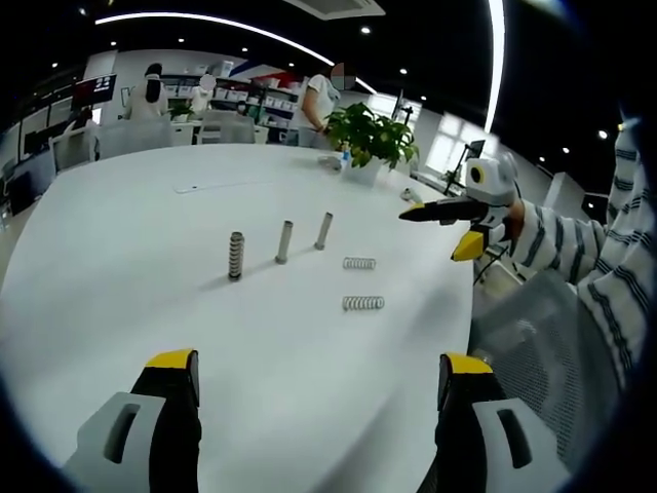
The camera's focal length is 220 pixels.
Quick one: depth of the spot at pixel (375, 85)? 446.2 cm
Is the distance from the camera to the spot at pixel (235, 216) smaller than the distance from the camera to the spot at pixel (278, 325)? No
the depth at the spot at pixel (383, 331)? 23.0 cm
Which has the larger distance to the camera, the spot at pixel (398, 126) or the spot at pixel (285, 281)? The spot at pixel (398, 126)
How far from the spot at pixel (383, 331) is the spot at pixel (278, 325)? 11.8 cm
